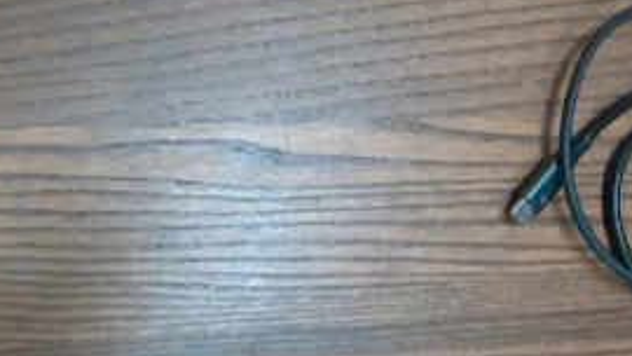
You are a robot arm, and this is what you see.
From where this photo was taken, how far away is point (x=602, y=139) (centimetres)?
I'd estimate 31 centimetres.
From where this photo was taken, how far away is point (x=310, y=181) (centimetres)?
I'd estimate 27 centimetres.
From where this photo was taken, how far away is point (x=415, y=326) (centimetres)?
I'd estimate 28 centimetres.
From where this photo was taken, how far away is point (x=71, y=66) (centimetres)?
I'd estimate 26 centimetres.
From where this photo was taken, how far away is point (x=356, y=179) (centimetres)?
I'd estimate 28 centimetres.
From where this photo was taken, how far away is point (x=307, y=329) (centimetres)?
I'd estimate 26 centimetres.
